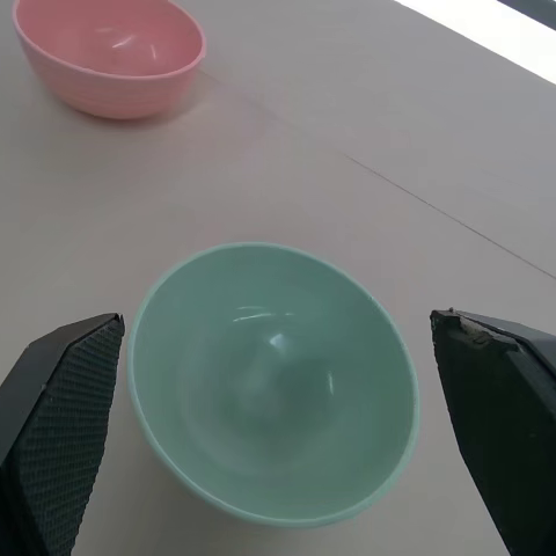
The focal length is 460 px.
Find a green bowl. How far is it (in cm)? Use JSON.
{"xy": [270, 381], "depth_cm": 23.3}
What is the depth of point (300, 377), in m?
0.23
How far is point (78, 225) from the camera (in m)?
0.28
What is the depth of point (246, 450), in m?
0.21
